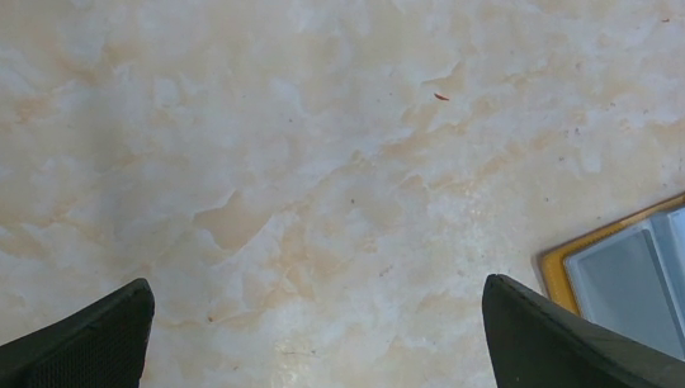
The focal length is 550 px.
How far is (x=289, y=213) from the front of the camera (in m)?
0.31

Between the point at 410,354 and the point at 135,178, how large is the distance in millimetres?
186

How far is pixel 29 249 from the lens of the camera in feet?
0.94

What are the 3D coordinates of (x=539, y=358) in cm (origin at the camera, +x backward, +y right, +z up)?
(-11.0, 4.0, -3.3)

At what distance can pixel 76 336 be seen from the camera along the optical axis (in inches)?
3.88

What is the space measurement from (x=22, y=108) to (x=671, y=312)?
0.39 meters

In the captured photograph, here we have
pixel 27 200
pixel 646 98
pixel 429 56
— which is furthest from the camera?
pixel 646 98

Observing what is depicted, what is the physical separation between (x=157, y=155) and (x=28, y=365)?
0.745ft

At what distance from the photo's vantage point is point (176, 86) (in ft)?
0.99

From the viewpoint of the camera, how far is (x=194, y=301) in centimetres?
30.1

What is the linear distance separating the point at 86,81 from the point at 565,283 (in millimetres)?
296

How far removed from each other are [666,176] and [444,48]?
0.527ft

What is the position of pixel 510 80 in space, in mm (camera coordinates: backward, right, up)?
(-330, 99, 67)

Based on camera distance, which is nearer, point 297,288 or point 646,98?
point 297,288

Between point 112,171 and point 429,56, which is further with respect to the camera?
point 429,56

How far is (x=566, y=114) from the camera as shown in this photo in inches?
13.20

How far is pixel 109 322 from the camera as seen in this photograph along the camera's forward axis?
113mm

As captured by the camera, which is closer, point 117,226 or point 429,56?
point 117,226

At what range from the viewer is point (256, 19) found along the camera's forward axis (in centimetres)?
30.8

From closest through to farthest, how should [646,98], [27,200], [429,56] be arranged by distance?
[27,200]
[429,56]
[646,98]

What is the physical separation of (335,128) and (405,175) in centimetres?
4.8

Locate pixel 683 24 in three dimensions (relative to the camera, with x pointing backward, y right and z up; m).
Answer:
(-0.348, 0.209, 0.104)

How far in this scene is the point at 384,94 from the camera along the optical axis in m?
0.32
